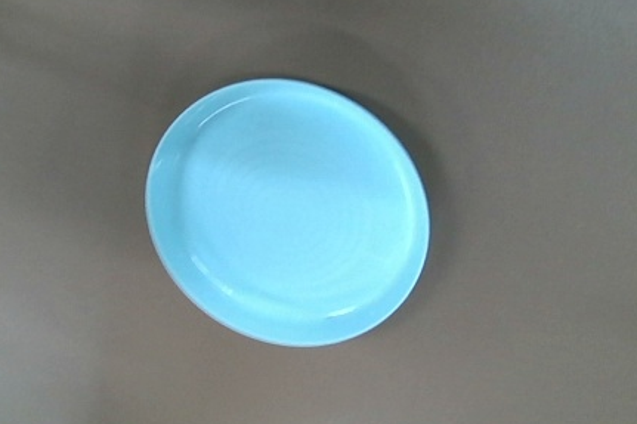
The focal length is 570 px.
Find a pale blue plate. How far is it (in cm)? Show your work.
Location: (288, 203)
Opposite edges: (185, 111), (389, 314)
Span in pixels = sqrt((389 - 185)**2 + (314 - 111)**2) = 288 px
Real span ~ 18.2 cm
Distance = focal length * real span / span in pixels = 570 * 18.2 / 288 = 36.0 cm
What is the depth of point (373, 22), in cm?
31.1
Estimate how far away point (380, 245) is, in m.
0.362
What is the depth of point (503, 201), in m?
0.329
